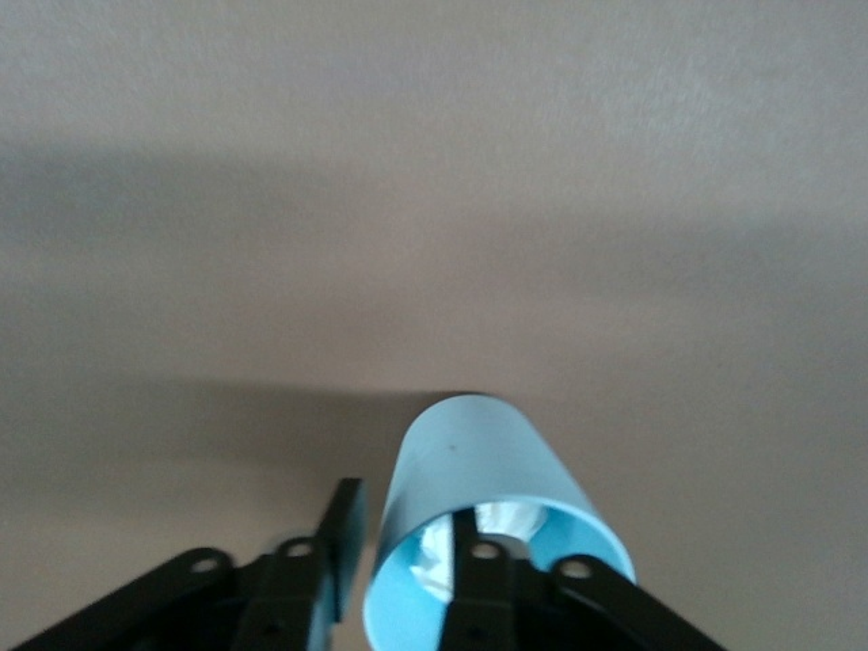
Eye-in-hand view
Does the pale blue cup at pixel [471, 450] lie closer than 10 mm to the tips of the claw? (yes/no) no
